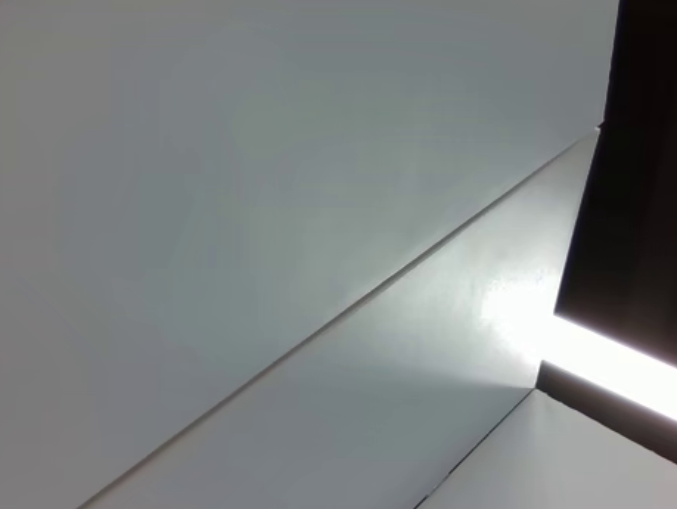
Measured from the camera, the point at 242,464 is 0.70m away.
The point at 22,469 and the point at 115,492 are 0.09m apart.
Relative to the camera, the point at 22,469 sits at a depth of 0.51m.
